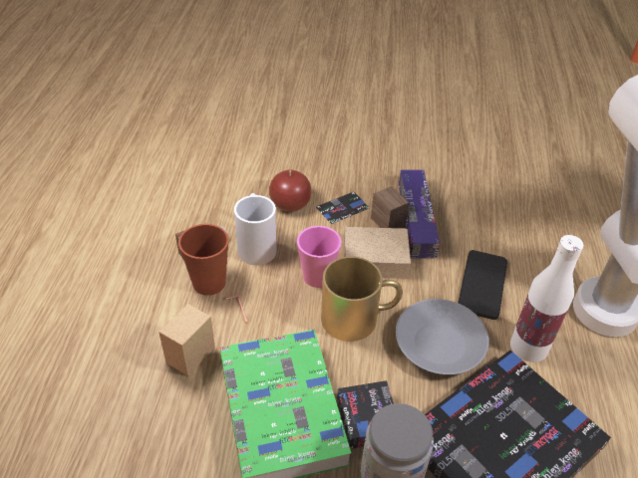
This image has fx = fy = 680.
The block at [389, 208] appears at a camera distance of 117 cm.
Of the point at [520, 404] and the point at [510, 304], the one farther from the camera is the point at [510, 304].
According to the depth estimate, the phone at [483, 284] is 113 cm from the camera.
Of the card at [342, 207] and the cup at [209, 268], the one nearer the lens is the cup.
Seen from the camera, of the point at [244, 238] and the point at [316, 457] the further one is the point at [244, 238].
